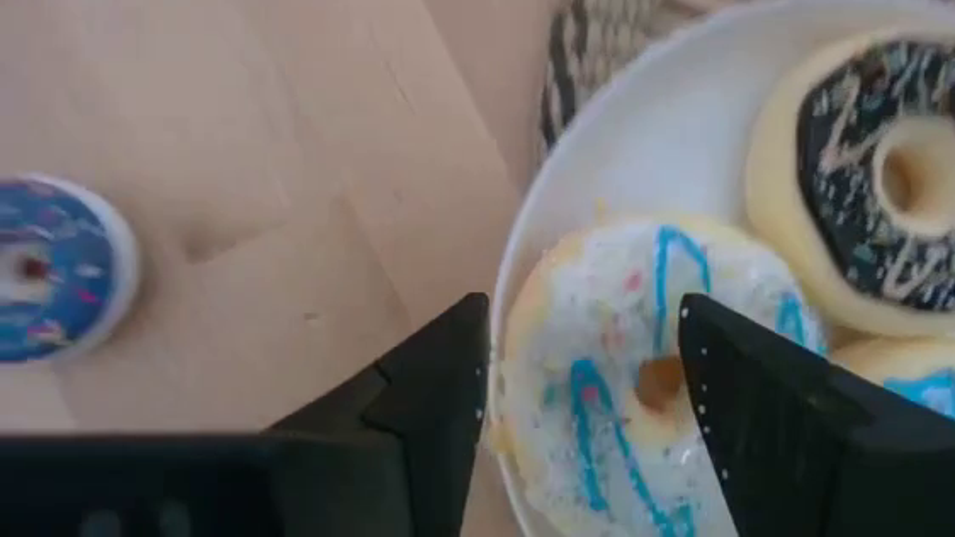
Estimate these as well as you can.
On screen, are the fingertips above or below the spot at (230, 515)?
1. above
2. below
1
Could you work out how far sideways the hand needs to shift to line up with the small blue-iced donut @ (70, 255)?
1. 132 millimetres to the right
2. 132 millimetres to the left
2
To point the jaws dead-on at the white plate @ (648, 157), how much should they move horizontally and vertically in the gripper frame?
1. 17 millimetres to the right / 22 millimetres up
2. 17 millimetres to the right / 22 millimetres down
1
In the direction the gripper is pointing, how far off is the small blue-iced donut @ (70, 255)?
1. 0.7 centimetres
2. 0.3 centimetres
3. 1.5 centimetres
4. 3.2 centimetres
4
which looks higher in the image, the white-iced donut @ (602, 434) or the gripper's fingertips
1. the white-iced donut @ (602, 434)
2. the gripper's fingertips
2
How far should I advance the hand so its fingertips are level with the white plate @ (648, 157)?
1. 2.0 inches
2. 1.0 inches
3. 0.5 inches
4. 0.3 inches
1
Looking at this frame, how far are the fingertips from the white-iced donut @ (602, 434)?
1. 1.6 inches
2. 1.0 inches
2
